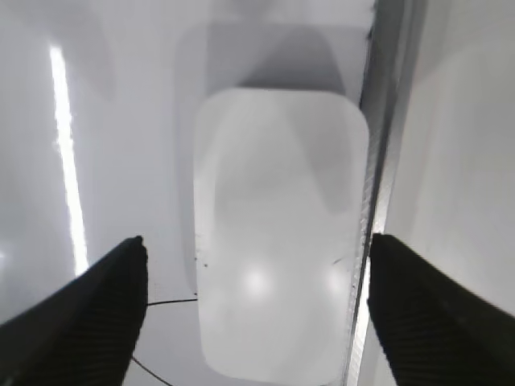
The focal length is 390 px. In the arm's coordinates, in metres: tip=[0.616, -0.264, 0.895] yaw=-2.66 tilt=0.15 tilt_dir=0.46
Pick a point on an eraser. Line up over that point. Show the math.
Eraser: pixel (278, 233)
Going straight down, the gripper lands at: (268, 200)
Error right in the image ≈ 0.005 m
Error up in the image ≈ -0.015 m
Image right, in the arm's axes = (cos(yaw), sin(yaw)) = (cos(-2.66), sin(-2.66)) = (-0.886, -0.463)
Image up, in the arm's axes = (-sin(yaw), cos(yaw)) = (0.463, -0.886)
Move = error right * image right + error up * image up = 0.005 * (-0.886, -0.463) + (-0.015) * (0.463, -0.886) = (-0.011, 0.011) m
New position = tip + move = (0.616, -0.264) + (-0.011, 0.011) = (0.605, -0.253) m
Length of the move = sqrt((-0.011)^2 + 0.011^2) = 0.016 m
Lined up before moving (within 0.02 m)? 0.016 < 0.02, so yes
